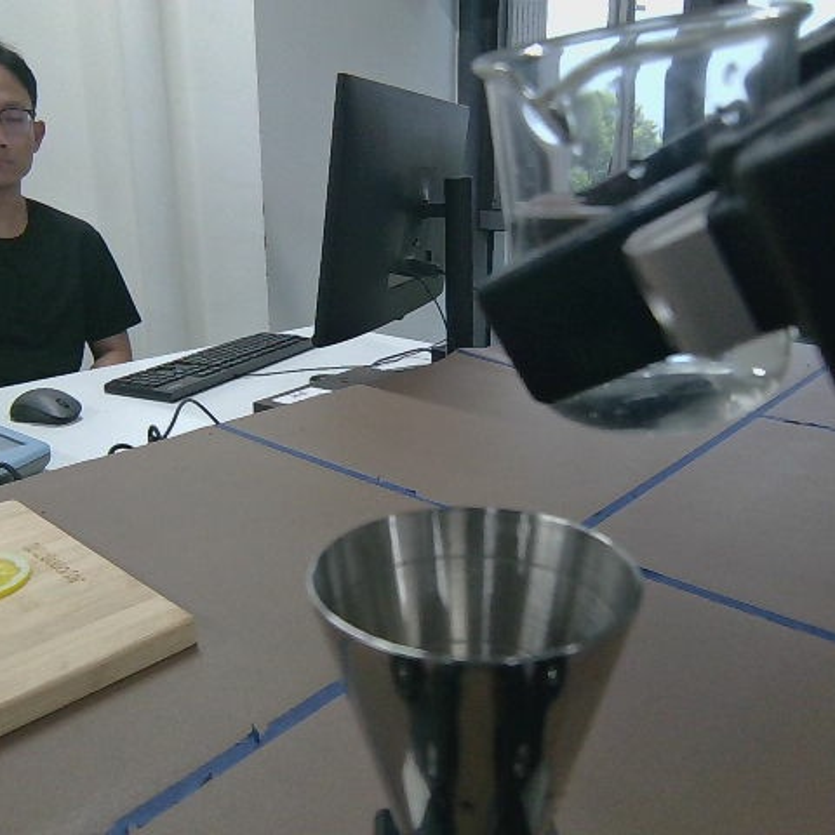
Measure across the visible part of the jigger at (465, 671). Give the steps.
Real size: about 4.0 cm
Endpoints: (343, 671), (609, 671)
Size in the image = 609 - 343 = 266 px
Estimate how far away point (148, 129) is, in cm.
247.0
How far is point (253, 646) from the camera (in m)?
0.447
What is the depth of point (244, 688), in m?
0.412
